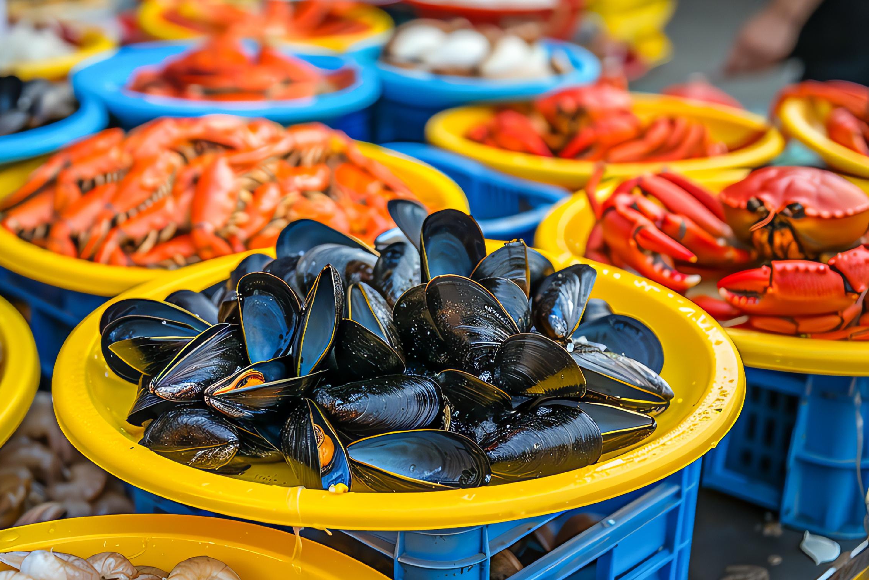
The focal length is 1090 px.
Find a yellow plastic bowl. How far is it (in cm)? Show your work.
Position in the image: (429, 510)
Opposite edges: (74, 443), (738, 412)
Apparent size = √((738 − 74)² + (443 − 412)²) = 665 px
Real size ≈ 37.9 cm
Distance = focal length × real size ÷ apparent size = 1090 × 37.9 ÷ 665 = 62.1 cm
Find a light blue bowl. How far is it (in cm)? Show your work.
Position in the image: (154, 107)
Opposite edges: (72, 83), (377, 97)
Apparent size = √((377 − 72)² + (97 − 83)²) = 305 px
Real size ≈ 34.0 cm
Distance = focal length × real size ÷ apparent size = 1090 × 34.0 ÷ 305 = 121.5 cm
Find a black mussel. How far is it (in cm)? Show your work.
Position in the image: (418, 462)
Opposite edges: (350, 459), (488, 462)
Apparent size = √((488 − 350)² + (462 − 459)²) = 138 px
Real size ≈ 7.7 cm
Distance = focal length × real size ÷ apparent size = 1090 × 7.7 ÷ 138 = 60.8 cm
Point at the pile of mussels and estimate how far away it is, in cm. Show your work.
Position in the image: (388, 361)
Opposite edges: (104, 356), (660, 365)
Apparent size = √((660 − 104)² + (365 − 356)²) = 556 px
Real size ≈ 33.2 cm
Distance = focal length × real size ÷ apparent size = 1090 × 33.2 ÷ 556 = 65.1 cm
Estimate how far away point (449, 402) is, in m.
0.65
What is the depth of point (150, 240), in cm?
93.3
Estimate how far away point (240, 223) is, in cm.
93.3
